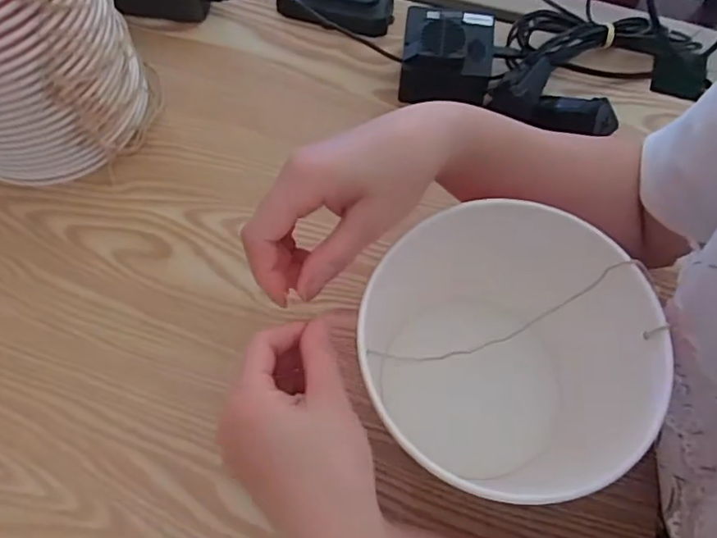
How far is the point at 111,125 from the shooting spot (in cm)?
46.7

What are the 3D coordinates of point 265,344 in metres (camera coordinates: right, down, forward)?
(-0.047, 0.038, 0.297)

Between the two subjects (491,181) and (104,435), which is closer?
(491,181)

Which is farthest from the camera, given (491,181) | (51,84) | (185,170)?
(185,170)

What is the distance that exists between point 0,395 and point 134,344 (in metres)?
0.098

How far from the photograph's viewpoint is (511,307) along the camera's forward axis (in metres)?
0.436

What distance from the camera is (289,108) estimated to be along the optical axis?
1.711 ft

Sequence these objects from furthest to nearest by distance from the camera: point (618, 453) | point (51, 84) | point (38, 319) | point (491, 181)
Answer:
point (38, 319), point (51, 84), point (491, 181), point (618, 453)

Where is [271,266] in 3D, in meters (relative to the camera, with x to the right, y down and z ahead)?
(-0.045, -0.001, 0.306)

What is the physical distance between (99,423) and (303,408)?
217mm

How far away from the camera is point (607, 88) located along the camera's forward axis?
542 mm

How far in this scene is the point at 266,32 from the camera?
0.558 m

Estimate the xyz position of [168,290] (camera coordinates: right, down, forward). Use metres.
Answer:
(-0.148, 0.017, 0.459)

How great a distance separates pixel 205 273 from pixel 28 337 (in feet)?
0.449

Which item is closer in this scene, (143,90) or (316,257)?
(316,257)

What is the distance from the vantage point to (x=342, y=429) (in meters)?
0.267

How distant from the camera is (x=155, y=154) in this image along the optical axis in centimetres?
50.2

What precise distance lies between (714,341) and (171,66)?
0.483 meters

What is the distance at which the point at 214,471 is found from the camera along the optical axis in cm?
40.6

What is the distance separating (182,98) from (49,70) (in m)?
0.144

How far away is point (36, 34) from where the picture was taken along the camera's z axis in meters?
0.371

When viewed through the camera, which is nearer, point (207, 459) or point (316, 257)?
point (316, 257)

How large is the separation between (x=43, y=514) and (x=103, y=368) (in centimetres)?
10.2
